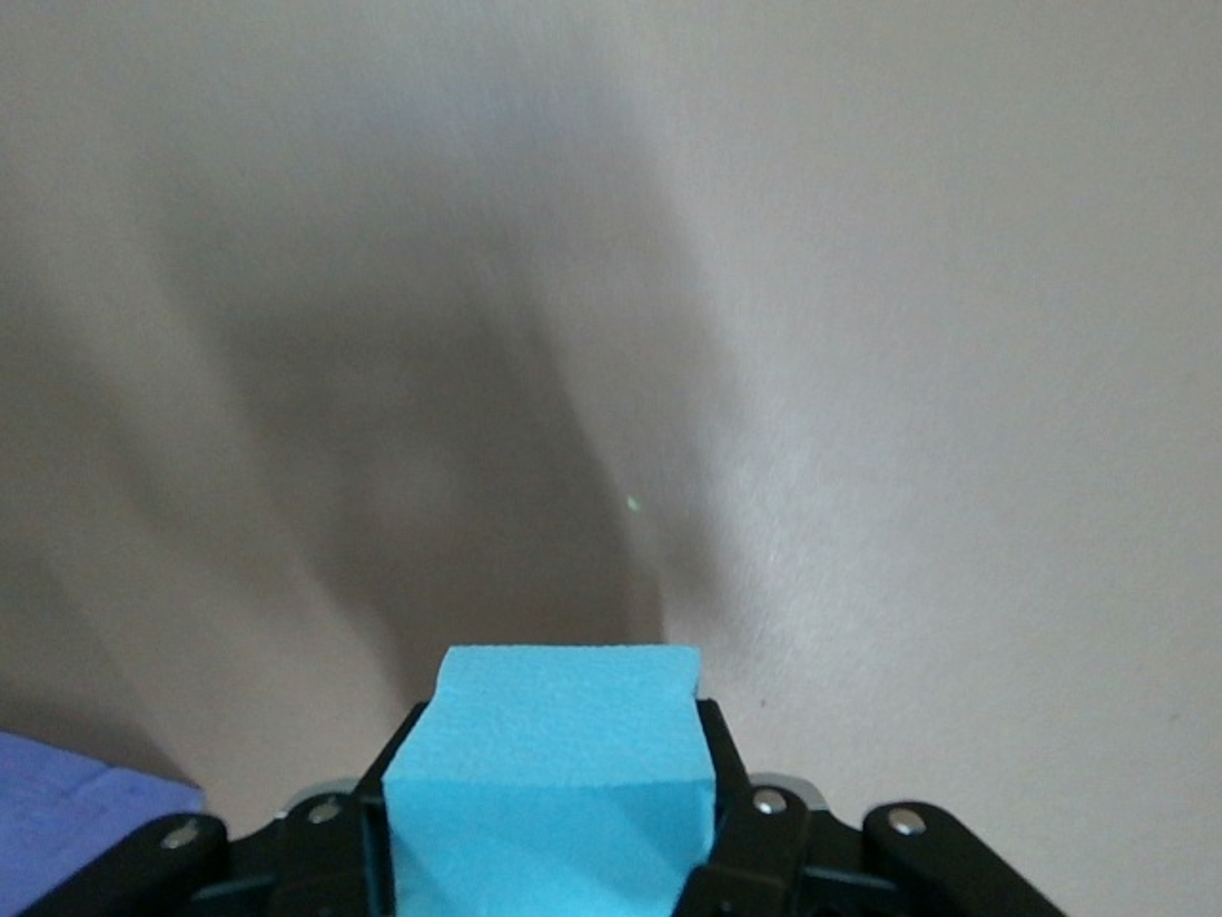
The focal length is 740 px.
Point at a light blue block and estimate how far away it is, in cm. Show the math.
Pixel: (548, 784)
Endpoints: (384, 781), (713, 781)
Size in the image = 713 - 384 = 329 px
Actual size ≈ 5.2 cm
Depth = focal length · actual size / size in the image = 740 · 5.2 / 329 = 11.7 cm
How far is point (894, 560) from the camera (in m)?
0.193
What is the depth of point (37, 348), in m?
0.187
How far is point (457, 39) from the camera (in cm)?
17.8
